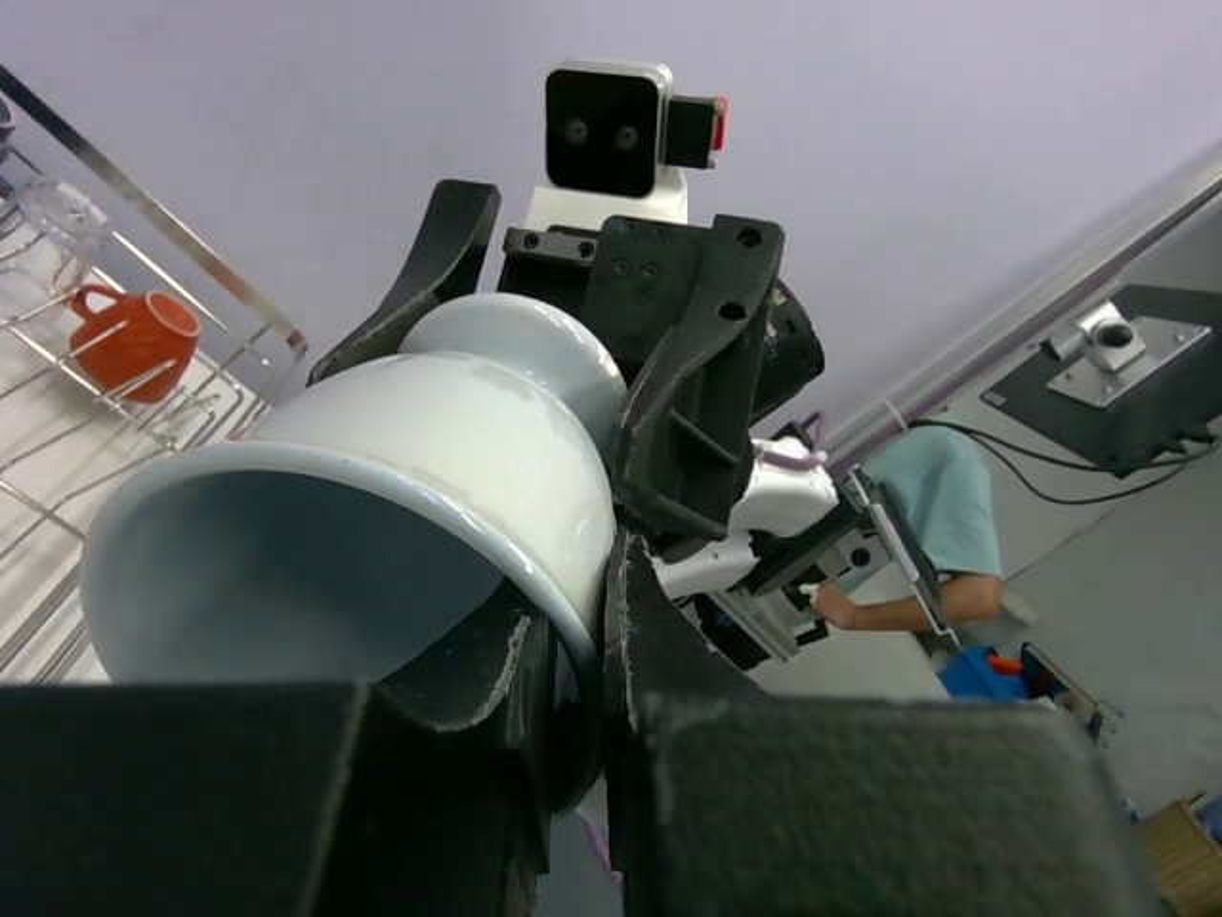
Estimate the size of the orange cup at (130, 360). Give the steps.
Actual size ~ 7.0 cm
Edges: (127, 398), (137, 292)
Size in pixels = sqrt((137 - 127)**2 + (398 - 292)**2) = 106 px
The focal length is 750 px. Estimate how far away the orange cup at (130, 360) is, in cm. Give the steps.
Distance = focal length * actual size / size in pixels = 750 * 7.0 / 106 = 49.5 cm
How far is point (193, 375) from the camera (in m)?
0.591
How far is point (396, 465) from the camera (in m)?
0.105
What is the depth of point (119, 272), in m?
0.616
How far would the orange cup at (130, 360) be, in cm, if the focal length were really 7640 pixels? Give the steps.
Distance = focal length * actual size / size in pixels = 7640 * 7.0 / 106 = 504.5 cm
